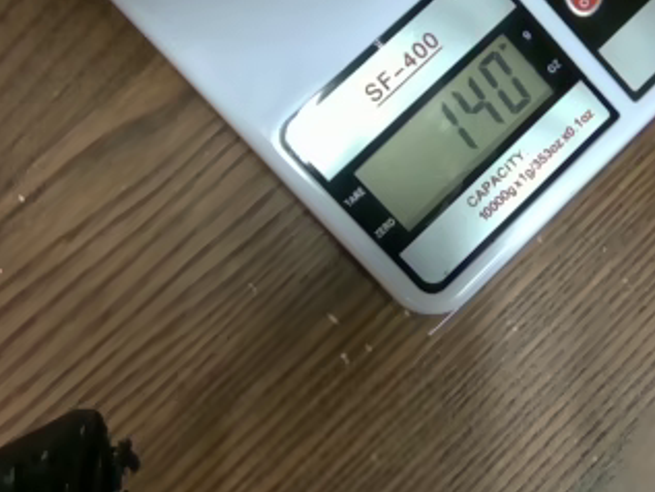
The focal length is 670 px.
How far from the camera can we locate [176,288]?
0.186 metres

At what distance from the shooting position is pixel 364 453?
18.0 centimetres

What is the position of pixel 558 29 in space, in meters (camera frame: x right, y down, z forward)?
(0.058, -0.055, 0.160)

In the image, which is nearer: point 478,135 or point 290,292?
point 478,135

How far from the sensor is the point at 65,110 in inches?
7.50

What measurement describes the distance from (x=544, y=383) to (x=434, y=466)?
3.6cm

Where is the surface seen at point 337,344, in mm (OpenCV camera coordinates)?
(4, 26, 181)

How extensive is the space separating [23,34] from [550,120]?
14.2 cm

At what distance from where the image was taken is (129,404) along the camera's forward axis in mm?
186

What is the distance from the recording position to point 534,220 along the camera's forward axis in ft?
0.536

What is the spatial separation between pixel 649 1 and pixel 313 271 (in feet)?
0.373

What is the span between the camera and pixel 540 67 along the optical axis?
161mm

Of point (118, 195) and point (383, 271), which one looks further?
point (118, 195)

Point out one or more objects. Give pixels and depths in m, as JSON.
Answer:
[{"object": "scale", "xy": [399, 149], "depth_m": 0.163}]

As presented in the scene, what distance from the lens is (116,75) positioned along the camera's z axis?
0.189 m

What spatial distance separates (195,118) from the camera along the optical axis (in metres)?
0.187

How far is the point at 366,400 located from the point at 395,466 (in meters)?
0.019
